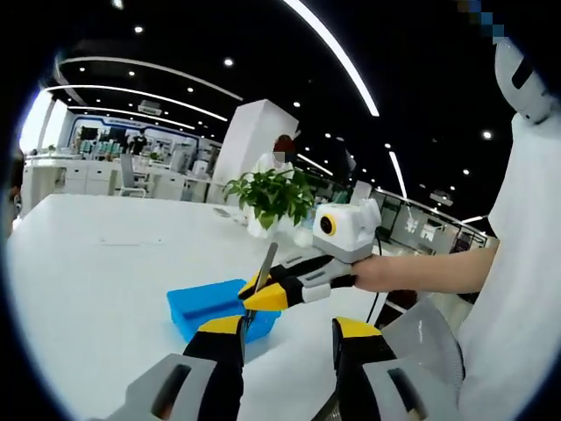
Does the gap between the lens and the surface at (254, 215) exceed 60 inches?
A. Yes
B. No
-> B
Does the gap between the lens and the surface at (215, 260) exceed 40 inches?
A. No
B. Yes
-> A
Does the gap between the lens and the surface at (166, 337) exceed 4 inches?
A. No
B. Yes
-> B
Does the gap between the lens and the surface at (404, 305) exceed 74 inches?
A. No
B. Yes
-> A
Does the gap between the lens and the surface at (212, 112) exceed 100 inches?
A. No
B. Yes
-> B
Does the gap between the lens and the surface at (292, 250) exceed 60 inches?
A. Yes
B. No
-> B
